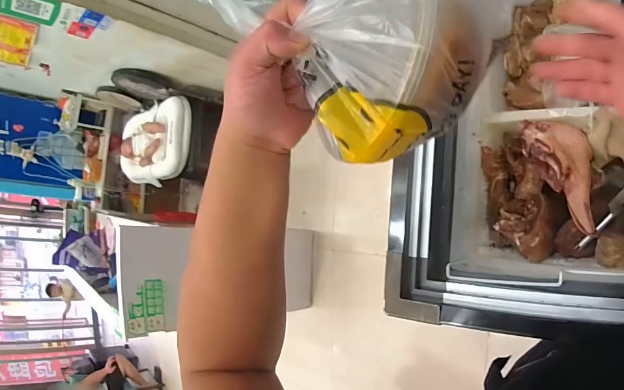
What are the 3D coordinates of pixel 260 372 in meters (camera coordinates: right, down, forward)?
(-0.061, 0.173, 0.373)

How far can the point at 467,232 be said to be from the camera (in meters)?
0.754

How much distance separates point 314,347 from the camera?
194.2 centimetres

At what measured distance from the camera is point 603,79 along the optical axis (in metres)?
0.237

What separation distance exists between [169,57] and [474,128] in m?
1.327

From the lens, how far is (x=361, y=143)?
10.55 inches

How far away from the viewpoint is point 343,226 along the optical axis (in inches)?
69.81

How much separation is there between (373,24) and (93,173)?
2715mm

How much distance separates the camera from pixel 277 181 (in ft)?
1.085

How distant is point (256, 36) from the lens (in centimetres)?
25.5

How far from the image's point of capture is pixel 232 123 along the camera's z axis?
290mm

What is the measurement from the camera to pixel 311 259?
6.451 feet

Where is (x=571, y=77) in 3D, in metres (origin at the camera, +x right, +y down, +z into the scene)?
(0.196, -0.094, 0.253)

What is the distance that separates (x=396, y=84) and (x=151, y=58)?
1689 mm

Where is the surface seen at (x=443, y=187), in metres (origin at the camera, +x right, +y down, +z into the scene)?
(0.237, -0.014, 0.696)
